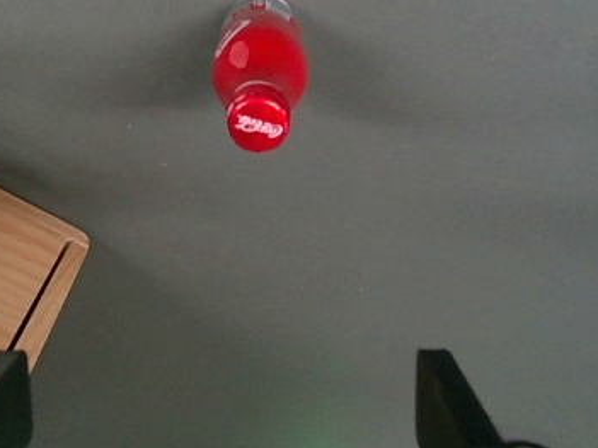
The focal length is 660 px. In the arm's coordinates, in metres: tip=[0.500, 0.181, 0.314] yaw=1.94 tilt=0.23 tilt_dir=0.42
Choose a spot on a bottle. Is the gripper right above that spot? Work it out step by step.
Bottle: pixel (261, 68)
Where the gripper would land: (230, 145)
Gap right in the picture: about 0.014 m
Gap up in the picture: about 0.023 m
Picture right, in the arm's axes = (cos(yaw), sin(yaw)) = (cos(1.94), sin(1.94)) = (-0.361, 0.933)
Picture up, in the arm's axes = (-sin(yaw), cos(yaw)) = (-0.933, -0.361)
Move = gap right * picture right + gap up * picture up = 0.014 * (-0.361, 0.933) + 0.023 * (-0.933, -0.361) = (-0.027, 0.005) m
Goal = tip + move = (0.500, 0.181) + (-0.027, 0.005) = (0.473, 0.186) m
Length of the move = sqrt((-0.027)^2 + 0.005^2) = 0.027 m
Lined up (within 0.02 m)? 0.027 >= 0.02, so no
